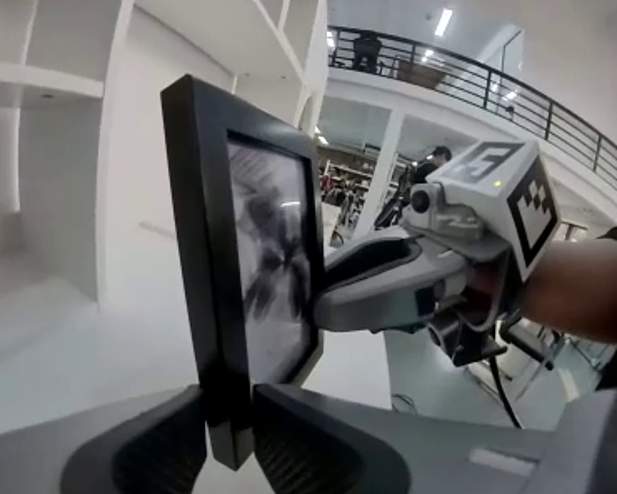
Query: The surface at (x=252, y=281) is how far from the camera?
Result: Maybe 100 millimeters.
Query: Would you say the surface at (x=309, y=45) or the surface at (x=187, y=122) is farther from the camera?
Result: The farther one is the surface at (x=309, y=45).
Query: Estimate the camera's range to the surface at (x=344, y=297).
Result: I'd say 149 millimeters.
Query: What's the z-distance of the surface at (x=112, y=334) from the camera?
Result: 211 millimeters, roughly.
